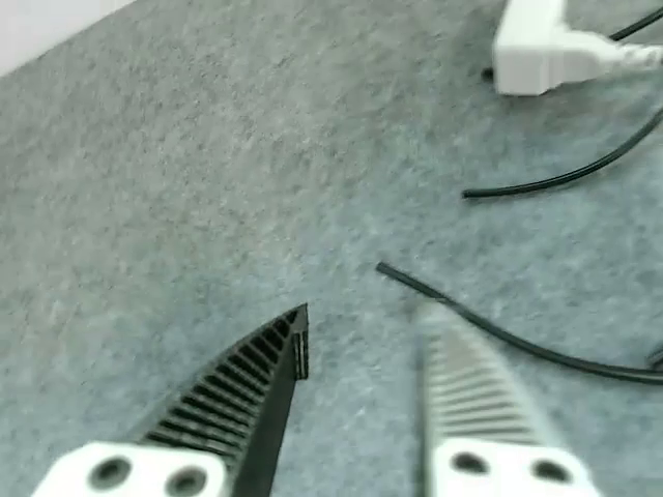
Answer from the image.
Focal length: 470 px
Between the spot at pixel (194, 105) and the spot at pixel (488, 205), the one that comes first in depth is the spot at pixel (488, 205).
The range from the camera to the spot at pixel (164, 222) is two hundred sixty-seven millimetres.
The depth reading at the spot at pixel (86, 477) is seventy millimetres.
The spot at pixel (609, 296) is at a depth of one hundred seventy-two millimetres.
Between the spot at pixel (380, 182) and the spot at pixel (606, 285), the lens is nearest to the spot at pixel (606, 285).
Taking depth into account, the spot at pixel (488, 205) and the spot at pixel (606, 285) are fifty-four millimetres apart.
